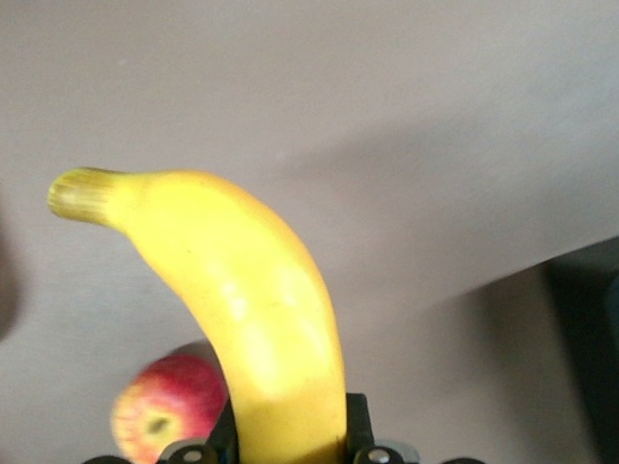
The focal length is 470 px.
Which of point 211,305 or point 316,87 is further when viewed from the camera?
point 316,87

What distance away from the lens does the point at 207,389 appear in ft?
0.99

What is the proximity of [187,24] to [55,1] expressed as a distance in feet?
0.30

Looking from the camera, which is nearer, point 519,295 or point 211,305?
point 211,305

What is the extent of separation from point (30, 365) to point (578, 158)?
431mm

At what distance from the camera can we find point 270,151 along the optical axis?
13.20 inches

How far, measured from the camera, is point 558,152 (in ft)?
1.07

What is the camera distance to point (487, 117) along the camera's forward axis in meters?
0.33

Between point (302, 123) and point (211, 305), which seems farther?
point (302, 123)

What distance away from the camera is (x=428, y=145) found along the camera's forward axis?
33.0cm

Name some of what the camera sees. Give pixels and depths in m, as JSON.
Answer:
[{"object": "banana", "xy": [252, 326], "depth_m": 0.119}, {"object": "red-yellow apple", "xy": [167, 405], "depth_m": 0.288}]

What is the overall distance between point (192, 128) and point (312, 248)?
0.12 m

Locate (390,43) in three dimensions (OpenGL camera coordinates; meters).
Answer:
(0.056, 0.130, -0.328)

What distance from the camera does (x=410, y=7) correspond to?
1.069 ft

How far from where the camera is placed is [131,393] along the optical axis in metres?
0.29

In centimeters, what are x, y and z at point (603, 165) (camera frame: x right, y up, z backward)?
(21.0, 4.7, -32.6)

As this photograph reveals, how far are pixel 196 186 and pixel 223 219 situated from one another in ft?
0.04

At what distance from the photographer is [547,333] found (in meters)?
0.33
